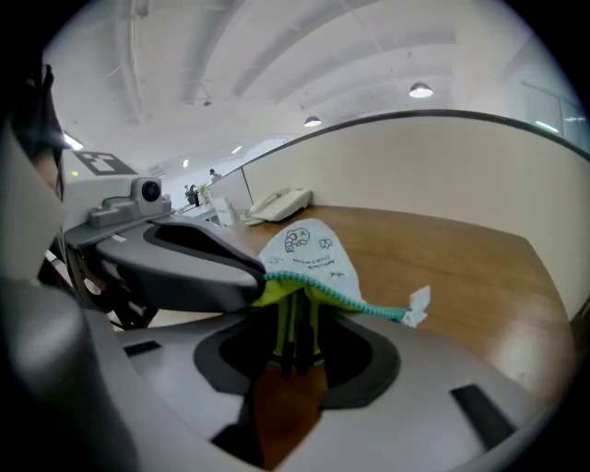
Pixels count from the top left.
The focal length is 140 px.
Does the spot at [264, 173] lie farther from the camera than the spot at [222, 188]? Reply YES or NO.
NO
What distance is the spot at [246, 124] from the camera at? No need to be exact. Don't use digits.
three hundred fifty-eight centimetres
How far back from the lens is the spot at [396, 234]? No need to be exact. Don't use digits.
twenty-six centimetres
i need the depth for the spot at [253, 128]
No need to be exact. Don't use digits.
three hundred seventy-four centimetres
